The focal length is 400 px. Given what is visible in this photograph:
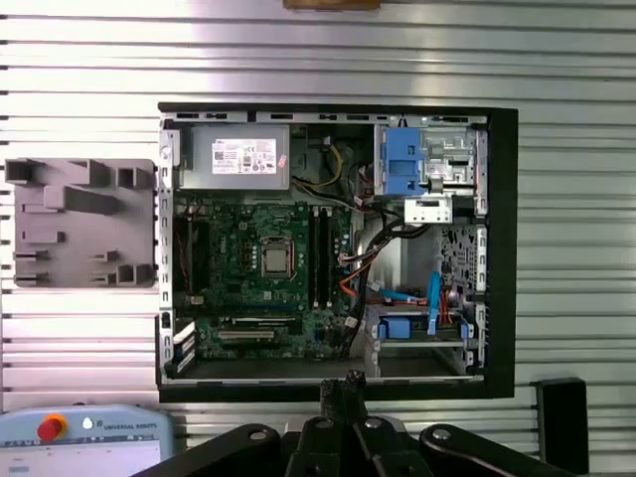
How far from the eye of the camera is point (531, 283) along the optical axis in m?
0.558

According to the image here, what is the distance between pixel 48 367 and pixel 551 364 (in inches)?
28.32

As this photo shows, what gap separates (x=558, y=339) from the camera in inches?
22.13

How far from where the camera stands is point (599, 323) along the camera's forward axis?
564 mm

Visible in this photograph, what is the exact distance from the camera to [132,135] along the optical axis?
54.9 cm

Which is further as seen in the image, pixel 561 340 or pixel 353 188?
pixel 561 340

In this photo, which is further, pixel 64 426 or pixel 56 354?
pixel 56 354

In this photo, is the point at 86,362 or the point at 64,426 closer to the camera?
the point at 64,426

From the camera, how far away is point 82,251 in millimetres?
521

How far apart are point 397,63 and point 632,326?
0.509 metres

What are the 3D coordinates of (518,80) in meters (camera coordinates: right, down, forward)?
(0.287, -0.232, 0.555)

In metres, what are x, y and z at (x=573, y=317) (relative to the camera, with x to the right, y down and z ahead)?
(0.371, 0.106, 0.563)

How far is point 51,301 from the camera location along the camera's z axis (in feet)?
1.807

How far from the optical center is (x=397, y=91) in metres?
0.551

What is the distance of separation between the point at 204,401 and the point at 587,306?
54.4cm

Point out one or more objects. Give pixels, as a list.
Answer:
- open case (502,249)

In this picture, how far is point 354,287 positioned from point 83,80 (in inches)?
18.72

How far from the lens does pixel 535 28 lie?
21.97 inches
